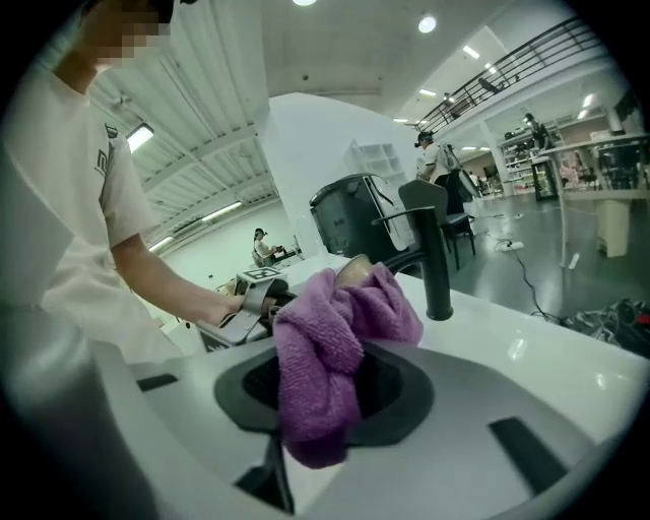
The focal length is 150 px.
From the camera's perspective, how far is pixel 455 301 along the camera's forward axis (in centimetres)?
21.3

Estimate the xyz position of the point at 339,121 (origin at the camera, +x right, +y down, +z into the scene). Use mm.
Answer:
(270, -2396, 2193)

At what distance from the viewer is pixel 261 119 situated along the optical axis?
1390mm

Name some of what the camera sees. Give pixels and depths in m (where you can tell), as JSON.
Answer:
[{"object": "bowl", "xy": [350, 269]}, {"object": "cloth", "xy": [330, 344]}, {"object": "faucet", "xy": [431, 255], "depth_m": 0.187}]

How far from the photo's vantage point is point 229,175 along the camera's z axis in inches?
101.35

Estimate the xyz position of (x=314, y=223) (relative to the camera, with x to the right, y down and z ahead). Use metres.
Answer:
(-0.106, -0.339, 1.574)

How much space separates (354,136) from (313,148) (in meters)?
0.863

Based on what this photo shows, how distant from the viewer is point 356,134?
2266 millimetres

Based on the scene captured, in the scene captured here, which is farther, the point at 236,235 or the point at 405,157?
the point at 236,235

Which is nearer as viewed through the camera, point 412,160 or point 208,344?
point 208,344

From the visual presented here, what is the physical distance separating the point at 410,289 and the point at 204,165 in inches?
113.88

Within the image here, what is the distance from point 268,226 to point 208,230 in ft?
5.880

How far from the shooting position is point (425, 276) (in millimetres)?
207

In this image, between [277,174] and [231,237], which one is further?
[231,237]

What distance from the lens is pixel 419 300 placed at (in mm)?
272

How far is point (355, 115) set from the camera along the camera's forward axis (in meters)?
2.292

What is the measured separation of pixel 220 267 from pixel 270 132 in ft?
12.810

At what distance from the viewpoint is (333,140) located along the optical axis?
2132 millimetres
